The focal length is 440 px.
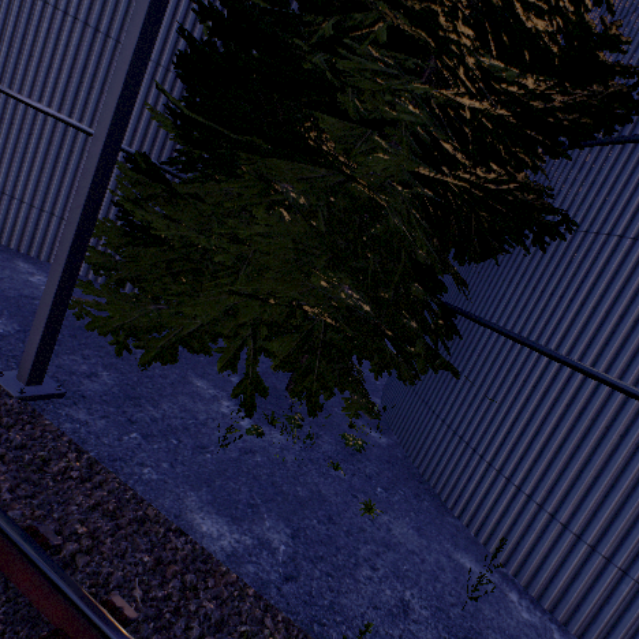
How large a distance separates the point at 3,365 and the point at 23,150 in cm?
606

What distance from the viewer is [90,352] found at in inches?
257

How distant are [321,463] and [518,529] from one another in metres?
2.80

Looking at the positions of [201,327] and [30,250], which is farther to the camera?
[30,250]

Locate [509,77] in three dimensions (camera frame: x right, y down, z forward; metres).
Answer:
(2.35, -2.91, 5.45)

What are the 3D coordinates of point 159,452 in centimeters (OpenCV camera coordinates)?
(-172, 148, 480)

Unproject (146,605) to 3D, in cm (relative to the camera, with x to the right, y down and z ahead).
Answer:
(-111, 187, 278)

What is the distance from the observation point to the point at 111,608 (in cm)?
256

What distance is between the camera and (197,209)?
843cm

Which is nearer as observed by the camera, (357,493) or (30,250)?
(357,493)

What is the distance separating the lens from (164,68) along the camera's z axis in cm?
946

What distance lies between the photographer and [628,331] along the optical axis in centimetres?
504

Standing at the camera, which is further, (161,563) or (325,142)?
(325,142)

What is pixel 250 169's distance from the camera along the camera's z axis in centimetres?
539

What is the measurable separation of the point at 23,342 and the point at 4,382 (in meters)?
1.38

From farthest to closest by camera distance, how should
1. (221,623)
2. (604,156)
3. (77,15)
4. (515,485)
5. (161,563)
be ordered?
(77,15) → (604,156) → (515,485) → (161,563) → (221,623)

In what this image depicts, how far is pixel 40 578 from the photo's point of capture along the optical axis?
2.59 meters

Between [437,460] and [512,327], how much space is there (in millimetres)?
2515

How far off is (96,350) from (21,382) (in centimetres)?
179

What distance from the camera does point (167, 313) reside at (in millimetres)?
6696

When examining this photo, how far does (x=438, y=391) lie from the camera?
7.71 metres

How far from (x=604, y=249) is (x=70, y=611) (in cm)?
668

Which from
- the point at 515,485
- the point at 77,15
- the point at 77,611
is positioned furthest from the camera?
the point at 77,15
